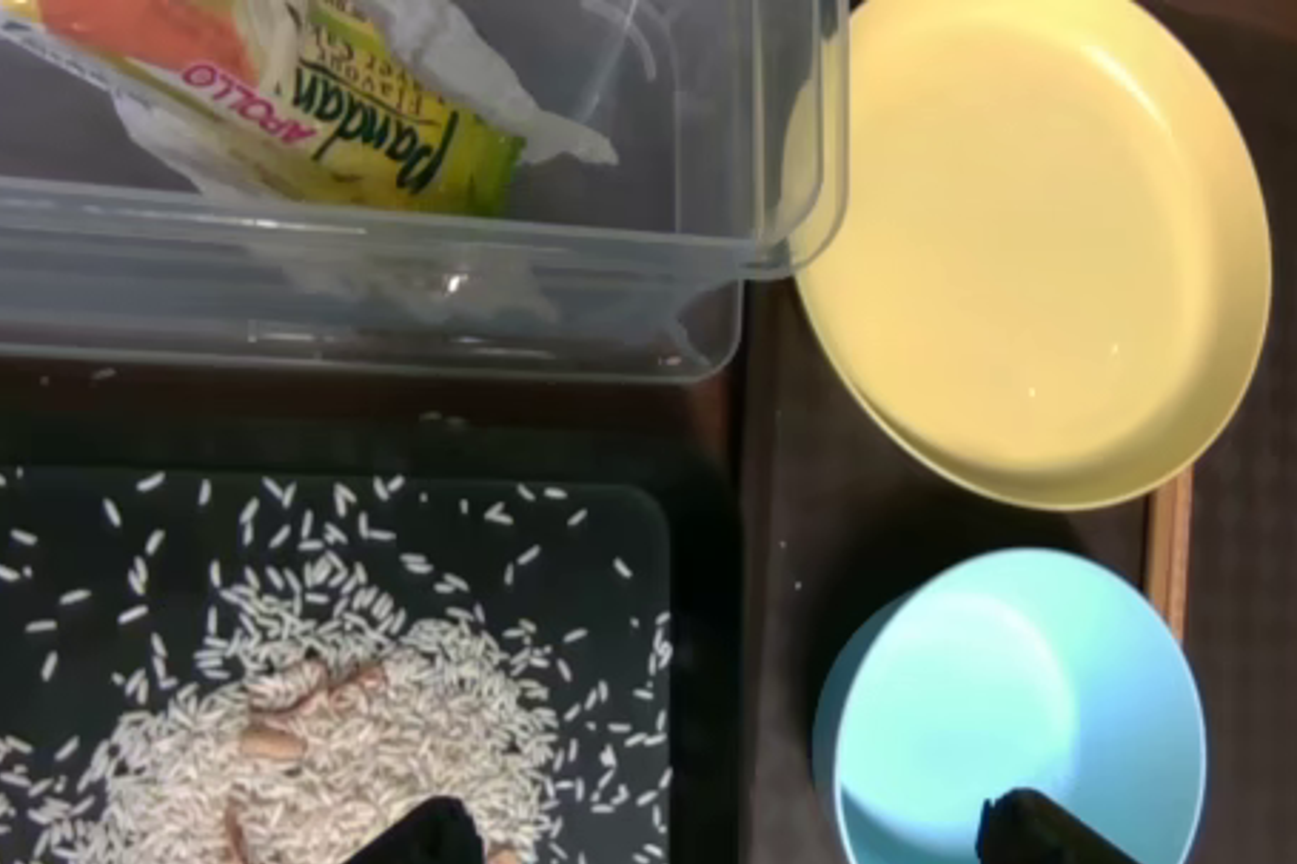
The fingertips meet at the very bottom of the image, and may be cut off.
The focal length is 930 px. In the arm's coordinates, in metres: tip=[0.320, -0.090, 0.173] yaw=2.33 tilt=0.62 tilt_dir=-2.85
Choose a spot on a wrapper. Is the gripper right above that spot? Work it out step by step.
Wrapper: pixel (317, 86)
Spot straight below the gripper: (524, 686)
Offset right in the image ≈ -0.058 m
Offset up in the image ≈ 0.146 m
Image right, in the arm's axes = (cos(yaw), sin(yaw)) = (cos(2.33), sin(2.33)) = (-0.688, 0.725)
Image up, in the arm's axes = (-sin(yaw), cos(yaw)) = (-0.725, -0.688)
Move = offset right × image right + offset up × image up = -0.058 × (-0.688, 0.725) + 0.146 × (-0.725, -0.688) = (-0.066, -0.142) m
Goal = tip + move = (0.320, -0.090) + (-0.066, -0.142) = (0.254, -0.232) m
Distance to move = √((-0.066)² + (-0.142)²) = 0.157 m
Lined up (within 0.02 m)? 0.157 ≥ 0.02, so no
